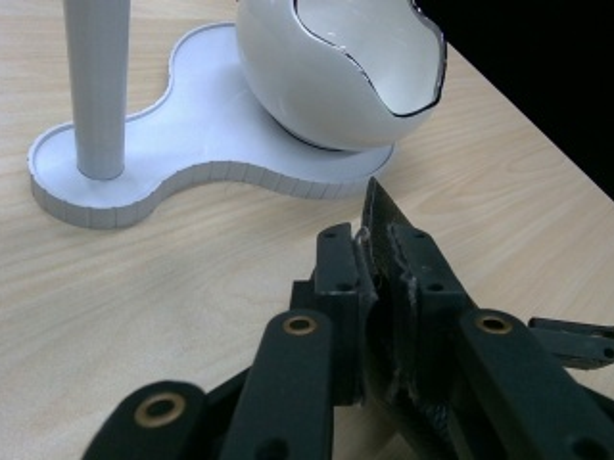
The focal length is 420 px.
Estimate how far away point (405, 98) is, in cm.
28.4
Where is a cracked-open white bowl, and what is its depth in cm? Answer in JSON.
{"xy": [344, 66], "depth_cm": 20.1}
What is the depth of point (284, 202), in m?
0.25
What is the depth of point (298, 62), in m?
0.21
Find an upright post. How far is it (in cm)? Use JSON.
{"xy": [98, 87], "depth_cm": 15.8}
